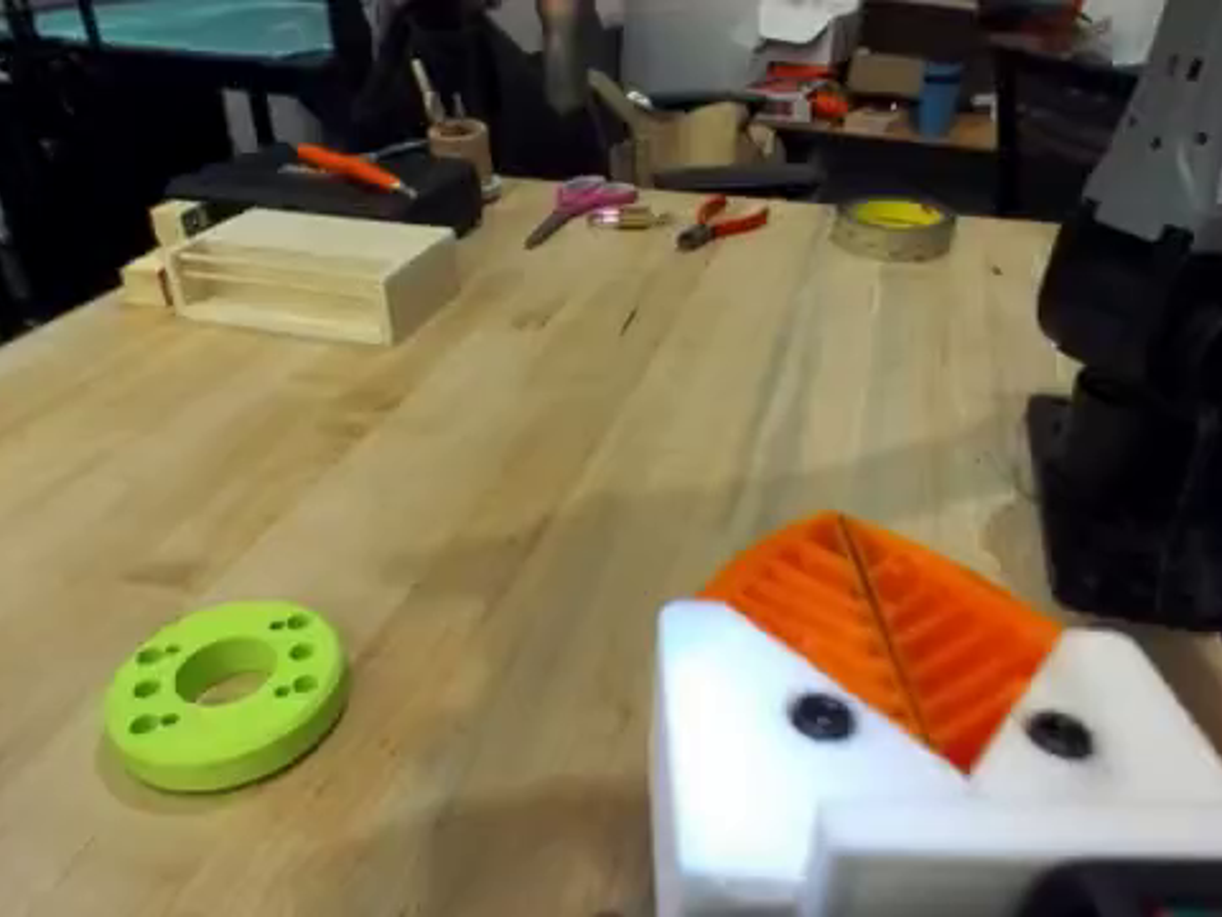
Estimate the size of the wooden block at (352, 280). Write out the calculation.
Physical size ≈ 21.5 cm
Edge pixels: (166, 261), (457, 291)
Size in pixels = sqrt((457 - 166)^2 + (291 - 261)^2) = 293 px
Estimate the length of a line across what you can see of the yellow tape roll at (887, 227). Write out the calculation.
Physical size ≈ 10.2 cm
Edge pixels: (833, 230), (953, 230)
Size in pixels = 953 - 833 = 120 px
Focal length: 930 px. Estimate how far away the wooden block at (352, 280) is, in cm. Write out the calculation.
Distance = focal length * physical size / size in pixels = 930 * 21.5 / 293 = 68.2 cm
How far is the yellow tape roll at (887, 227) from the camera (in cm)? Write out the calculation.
Distance = focal length * physical size / size in pixels = 930 * 10.2 / 120 = 79.0 cm
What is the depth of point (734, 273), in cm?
77.8
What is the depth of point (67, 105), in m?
2.10
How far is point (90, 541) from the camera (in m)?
0.47
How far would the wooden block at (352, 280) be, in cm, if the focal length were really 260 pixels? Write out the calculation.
Distance = focal length * physical size / size in pixels = 260 * 21.5 / 293 = 19.1 cm
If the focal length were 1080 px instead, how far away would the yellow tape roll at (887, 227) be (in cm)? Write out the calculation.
Distance = focal length * physical size / size in pixels = 1080 * 10.2 / 120 = 91.8 cm
